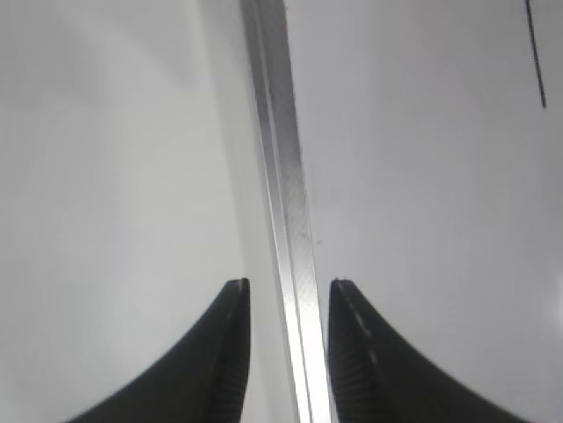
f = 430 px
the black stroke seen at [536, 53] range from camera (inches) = 8
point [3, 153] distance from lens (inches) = 8
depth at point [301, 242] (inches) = 9
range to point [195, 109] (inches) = 8
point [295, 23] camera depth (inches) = 8
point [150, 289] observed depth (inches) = 9
